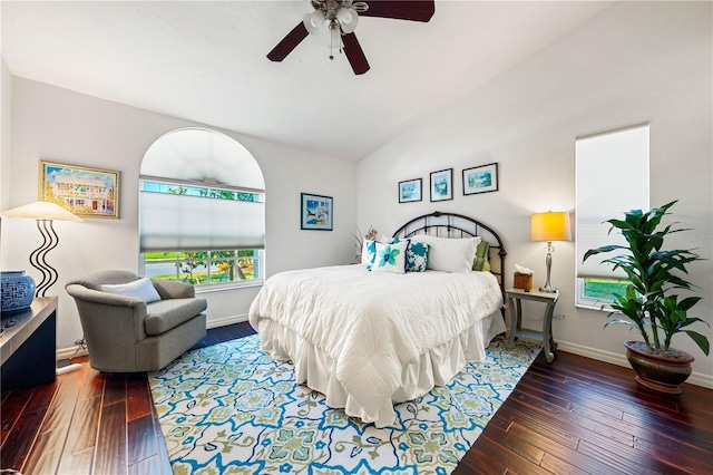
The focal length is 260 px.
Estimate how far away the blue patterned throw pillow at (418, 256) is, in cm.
297.5
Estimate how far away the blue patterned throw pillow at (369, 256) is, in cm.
323.8
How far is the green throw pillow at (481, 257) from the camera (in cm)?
305.5
